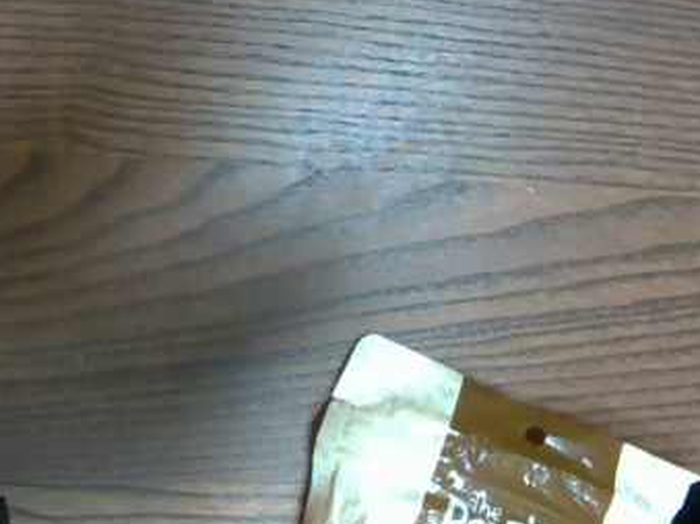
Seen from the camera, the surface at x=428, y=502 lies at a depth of 9 inches.
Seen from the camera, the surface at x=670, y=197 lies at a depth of 10 inches.
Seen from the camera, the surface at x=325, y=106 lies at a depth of 9 inches.
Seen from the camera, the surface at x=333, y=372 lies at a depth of 10 inches.
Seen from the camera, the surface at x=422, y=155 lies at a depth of 10 inches.
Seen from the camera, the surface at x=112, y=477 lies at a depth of 10 inches.
